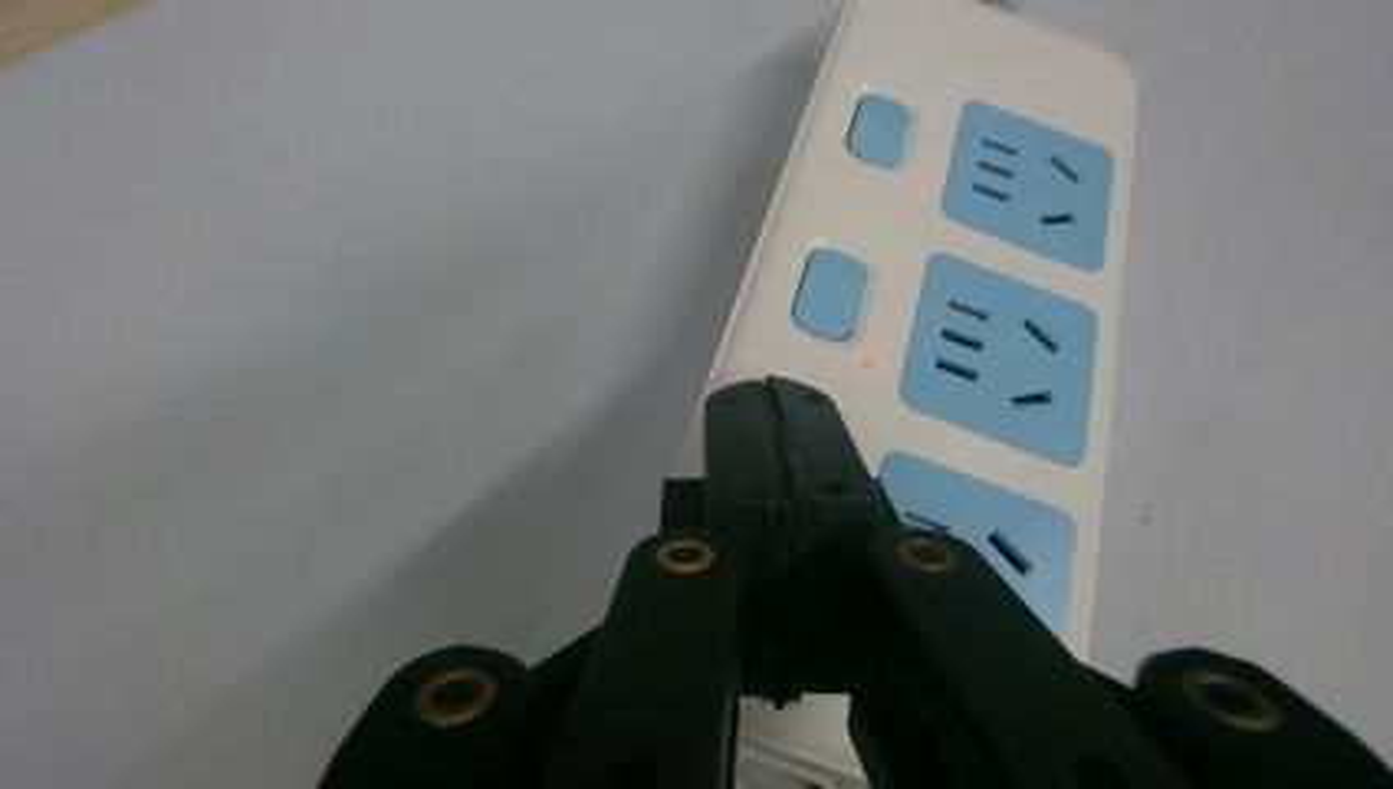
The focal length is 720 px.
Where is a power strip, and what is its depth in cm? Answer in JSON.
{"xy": [931, 294], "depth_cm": 13.1}
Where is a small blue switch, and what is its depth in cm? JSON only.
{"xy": [832, 271], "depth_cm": 13.0}
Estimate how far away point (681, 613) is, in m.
0.063
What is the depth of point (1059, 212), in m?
0.143
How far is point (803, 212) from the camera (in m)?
0.135
